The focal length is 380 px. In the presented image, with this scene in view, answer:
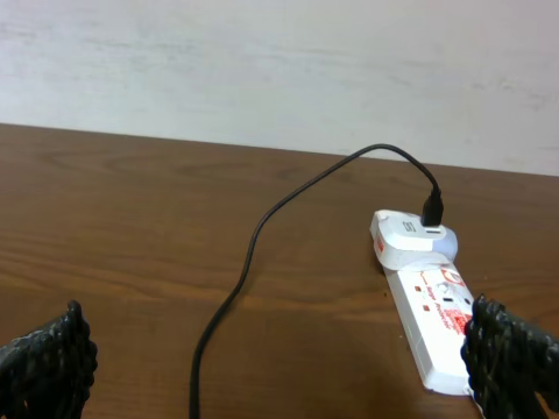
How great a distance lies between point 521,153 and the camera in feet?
2.023

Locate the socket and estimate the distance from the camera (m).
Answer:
(439, 320), 0.296 m

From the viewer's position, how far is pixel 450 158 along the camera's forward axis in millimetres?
623

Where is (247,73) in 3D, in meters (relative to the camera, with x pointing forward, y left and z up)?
(0.555, 0.048, 0.200)

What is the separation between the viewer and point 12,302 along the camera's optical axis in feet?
0.995

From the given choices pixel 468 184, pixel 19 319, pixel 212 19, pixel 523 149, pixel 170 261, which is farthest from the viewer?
pixel 523 149

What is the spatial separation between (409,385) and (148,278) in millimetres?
231

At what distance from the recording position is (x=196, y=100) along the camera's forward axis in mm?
576

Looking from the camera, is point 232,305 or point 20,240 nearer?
point 232,305

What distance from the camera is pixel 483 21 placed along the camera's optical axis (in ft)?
1.694

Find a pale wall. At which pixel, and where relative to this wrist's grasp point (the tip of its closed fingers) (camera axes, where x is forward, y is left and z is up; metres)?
(252, 58), offset (0.449, 0.038, 0.253)

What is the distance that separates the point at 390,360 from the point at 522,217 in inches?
13.08

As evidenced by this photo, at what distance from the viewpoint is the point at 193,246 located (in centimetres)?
38.4

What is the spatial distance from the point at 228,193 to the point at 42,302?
237 millimetres

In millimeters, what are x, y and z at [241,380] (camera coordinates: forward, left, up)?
(264, 27, -119)

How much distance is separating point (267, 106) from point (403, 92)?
206 millimetres

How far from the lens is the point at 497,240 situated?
44.6cm

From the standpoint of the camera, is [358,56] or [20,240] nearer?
[20,240]

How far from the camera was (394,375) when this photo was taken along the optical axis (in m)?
0.278
